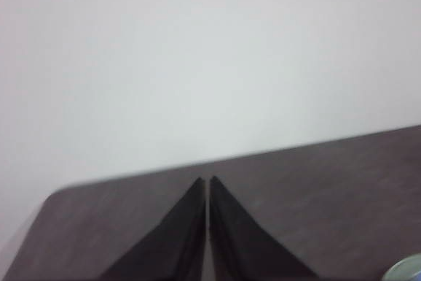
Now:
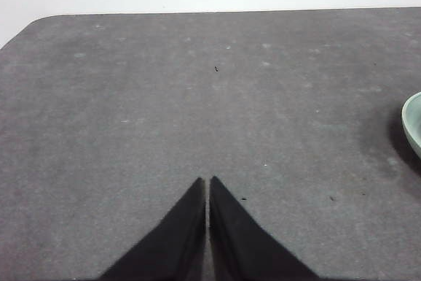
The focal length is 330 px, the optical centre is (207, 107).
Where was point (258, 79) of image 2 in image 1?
hidden
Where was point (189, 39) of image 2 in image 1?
hidden
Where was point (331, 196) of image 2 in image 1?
out of view
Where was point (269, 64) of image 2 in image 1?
hidden
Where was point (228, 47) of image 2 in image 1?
hidden
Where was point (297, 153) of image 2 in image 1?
out of view
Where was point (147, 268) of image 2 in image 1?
on the gripper
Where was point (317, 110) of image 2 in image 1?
out of view
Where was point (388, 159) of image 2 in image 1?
out of view
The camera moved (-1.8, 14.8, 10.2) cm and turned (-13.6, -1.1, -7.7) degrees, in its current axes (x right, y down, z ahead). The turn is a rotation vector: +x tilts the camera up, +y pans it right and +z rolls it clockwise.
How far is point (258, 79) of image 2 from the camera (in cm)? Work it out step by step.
Same point in image 1: hidden, so can't triangulate
Depth ≈ 45.0 cm
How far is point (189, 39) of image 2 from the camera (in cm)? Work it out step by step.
Same point in image 1: hidden, so can't triangulate
Depth ≈ 57.9 cm
